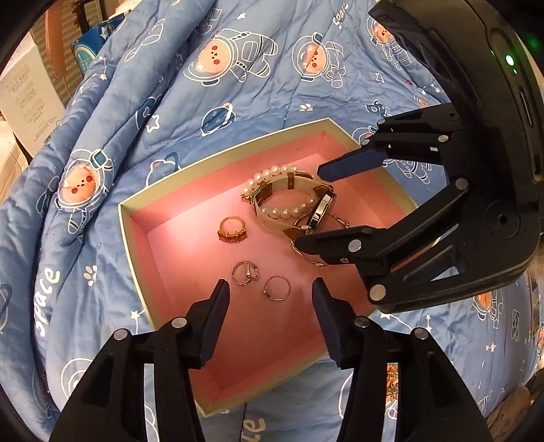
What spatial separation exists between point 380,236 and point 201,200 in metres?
0.15

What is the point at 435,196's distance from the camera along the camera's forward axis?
0.234 feet

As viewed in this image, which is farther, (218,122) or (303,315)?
(218,122)

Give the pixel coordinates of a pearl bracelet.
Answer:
(289,212)

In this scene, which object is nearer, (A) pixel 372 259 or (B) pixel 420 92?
(A) pixel 372 259

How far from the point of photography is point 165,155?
0.20 meters

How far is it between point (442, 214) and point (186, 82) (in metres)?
0.25

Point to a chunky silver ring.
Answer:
[245,273]

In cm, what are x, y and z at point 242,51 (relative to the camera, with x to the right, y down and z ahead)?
(-3.3, -20.1, 17.1)

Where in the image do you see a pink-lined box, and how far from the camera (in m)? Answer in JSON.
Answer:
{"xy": [217, 164], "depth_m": 0.153}

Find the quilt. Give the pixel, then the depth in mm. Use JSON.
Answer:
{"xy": [237, 101], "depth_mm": 226}

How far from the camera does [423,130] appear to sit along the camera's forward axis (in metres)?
0.10

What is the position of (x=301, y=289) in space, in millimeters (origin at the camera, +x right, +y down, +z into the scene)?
(23, 46, 152)

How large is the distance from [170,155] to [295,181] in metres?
0.14

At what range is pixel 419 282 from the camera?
0.07 m

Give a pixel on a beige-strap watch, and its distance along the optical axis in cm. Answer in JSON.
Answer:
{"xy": [321, 209], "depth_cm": 14.3}

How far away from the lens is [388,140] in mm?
114

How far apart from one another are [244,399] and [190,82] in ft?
0.91

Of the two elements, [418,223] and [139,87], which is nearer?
[418,223]

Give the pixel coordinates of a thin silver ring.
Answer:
(277,288)

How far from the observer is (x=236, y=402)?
0.08 metres

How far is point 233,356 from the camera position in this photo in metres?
0.13

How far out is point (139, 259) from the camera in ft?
0.39
